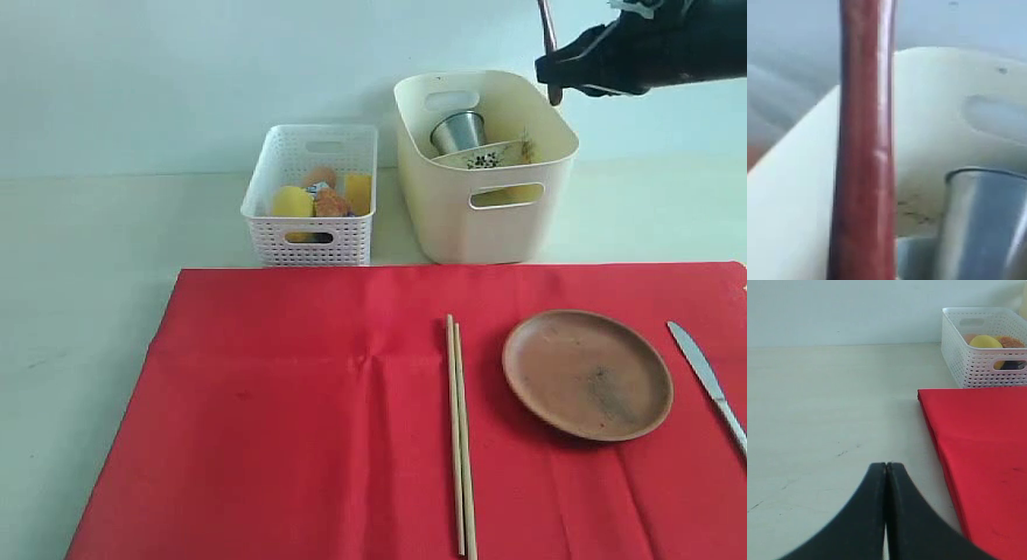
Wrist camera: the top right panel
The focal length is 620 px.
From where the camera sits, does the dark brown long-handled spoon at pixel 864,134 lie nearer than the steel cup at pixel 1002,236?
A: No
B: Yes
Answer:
B
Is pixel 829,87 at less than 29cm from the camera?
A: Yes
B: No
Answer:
B
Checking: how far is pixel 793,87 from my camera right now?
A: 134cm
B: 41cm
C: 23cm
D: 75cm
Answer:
B
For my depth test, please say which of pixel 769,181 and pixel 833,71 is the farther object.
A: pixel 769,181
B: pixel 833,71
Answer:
B
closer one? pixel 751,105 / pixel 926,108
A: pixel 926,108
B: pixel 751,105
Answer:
A
